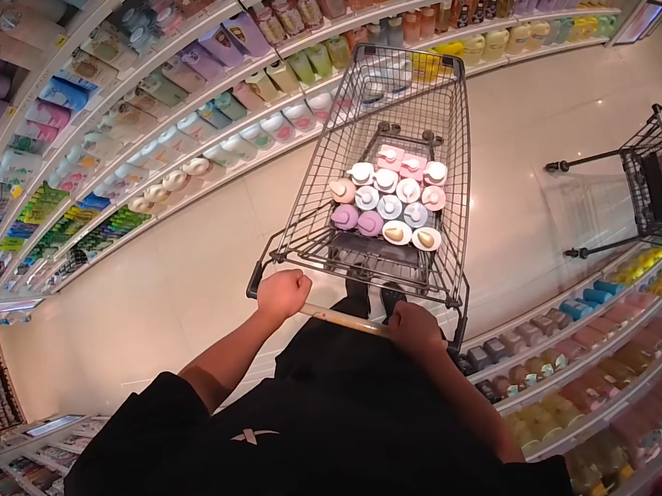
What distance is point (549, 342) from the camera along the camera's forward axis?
1113 mm

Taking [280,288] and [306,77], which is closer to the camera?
[280,288]

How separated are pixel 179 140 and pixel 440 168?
113.1 centimetres

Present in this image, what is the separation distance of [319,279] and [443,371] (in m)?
1.444

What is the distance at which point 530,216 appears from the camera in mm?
1544

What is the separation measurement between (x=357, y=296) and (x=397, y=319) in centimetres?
107.5

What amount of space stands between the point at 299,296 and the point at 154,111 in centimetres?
94.5

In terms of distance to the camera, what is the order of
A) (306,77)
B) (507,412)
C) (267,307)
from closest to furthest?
1. (267,307)
2. (507,412)
3. (306,77)

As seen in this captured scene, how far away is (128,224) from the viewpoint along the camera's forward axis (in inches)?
74.56

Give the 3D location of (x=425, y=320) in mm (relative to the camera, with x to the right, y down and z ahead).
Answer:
(201, 150, 618)

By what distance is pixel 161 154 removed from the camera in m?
1.299

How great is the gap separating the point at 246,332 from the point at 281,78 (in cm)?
105.1

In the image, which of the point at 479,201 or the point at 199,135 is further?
the point at 479,201

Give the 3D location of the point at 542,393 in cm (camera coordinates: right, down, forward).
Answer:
(75.2, 49.2, 79.3)

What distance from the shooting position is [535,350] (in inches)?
44.22

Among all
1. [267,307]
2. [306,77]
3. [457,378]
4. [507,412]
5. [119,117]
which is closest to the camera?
[457,378]

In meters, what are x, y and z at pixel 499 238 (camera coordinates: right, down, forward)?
(1.011, -0.059, 1.641)

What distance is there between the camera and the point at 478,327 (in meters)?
1.604

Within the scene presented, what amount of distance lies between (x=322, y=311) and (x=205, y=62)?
94.3 centimetres

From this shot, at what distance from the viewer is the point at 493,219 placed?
1.667 m

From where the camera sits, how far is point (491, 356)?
127.4 cm

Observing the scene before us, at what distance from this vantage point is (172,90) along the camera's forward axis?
920mm
